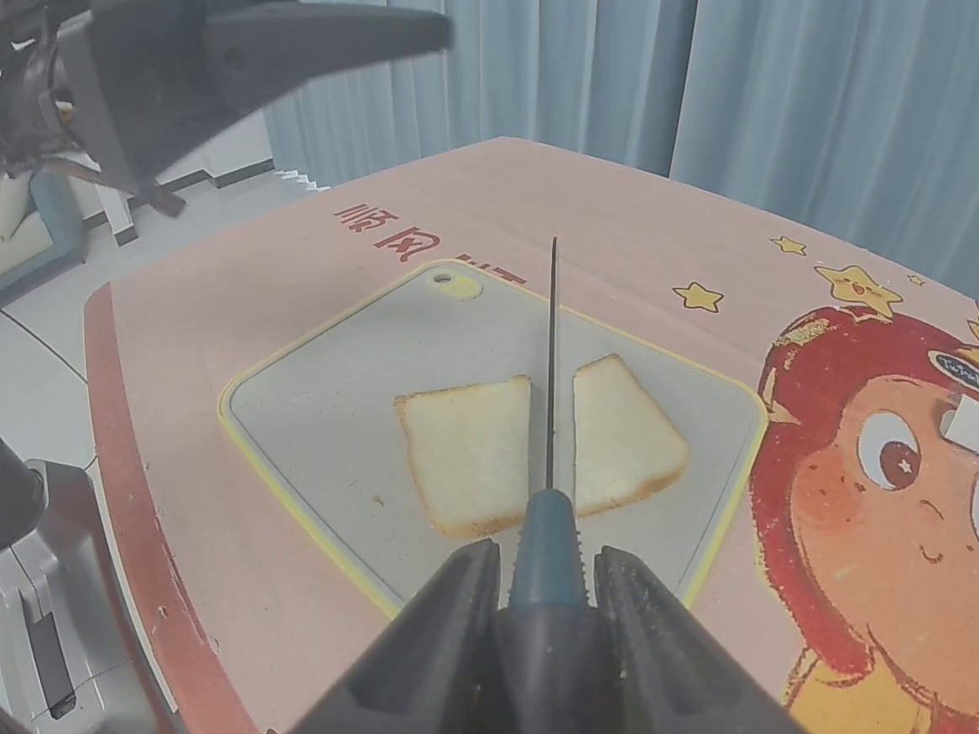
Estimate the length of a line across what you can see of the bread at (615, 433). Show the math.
Real span ≈ 5.2 cm
Edge pixels: (575, 434), (681, 433)
Apparent span = √((681 - 575)² + (434 - 433)²) = 106 px
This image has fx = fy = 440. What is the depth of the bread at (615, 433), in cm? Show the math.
Depth = focal length × real span / apparent span = 440 × 5.2 / 106 = 21.6 cm
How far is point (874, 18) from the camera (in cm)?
59.2
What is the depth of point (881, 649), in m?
0.124
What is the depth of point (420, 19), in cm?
10.6
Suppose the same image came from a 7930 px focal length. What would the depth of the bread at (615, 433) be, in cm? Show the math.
Depth = focal length × real span / apparent span = 7930 × 5.2 / 106 = 389.0 cm
